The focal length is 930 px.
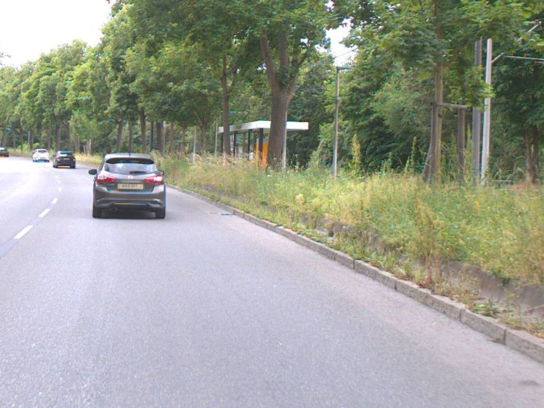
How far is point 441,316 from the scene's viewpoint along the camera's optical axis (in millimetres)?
9460

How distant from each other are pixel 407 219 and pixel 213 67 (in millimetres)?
25648

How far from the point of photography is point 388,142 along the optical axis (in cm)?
6524

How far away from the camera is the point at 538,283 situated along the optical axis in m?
8.87

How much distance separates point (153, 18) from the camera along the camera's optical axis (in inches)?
1046

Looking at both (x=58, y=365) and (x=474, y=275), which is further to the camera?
(x=474, y=275)

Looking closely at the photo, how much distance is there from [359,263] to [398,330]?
454 centimetres

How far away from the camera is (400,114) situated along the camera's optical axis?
60.6 meters

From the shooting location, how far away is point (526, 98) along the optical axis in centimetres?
4625

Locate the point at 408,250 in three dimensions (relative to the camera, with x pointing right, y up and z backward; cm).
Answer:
(174, -57, -1235)

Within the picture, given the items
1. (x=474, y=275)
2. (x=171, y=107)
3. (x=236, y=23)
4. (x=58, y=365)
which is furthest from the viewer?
(x=171, y=107)

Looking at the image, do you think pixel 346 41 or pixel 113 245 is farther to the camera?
pixel 113 245

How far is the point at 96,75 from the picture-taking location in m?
75.5

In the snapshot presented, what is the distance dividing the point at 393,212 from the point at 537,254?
4.63 meters

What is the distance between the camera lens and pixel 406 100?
6019 cm

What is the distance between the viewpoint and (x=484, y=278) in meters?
9.89

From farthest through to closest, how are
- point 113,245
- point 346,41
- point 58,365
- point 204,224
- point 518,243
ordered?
point 204,224, point 113,245, point 346,41, point 518,243, point 58,365

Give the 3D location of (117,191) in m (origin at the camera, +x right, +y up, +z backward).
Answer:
(-3.55, 0.27, -21.32)

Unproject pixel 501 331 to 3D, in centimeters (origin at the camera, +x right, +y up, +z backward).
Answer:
(196, -104, -839)

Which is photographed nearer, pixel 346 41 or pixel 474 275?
pixel 474 275

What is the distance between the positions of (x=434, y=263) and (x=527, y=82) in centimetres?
3717

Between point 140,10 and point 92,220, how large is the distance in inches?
322

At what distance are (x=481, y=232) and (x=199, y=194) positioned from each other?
23.9 metres
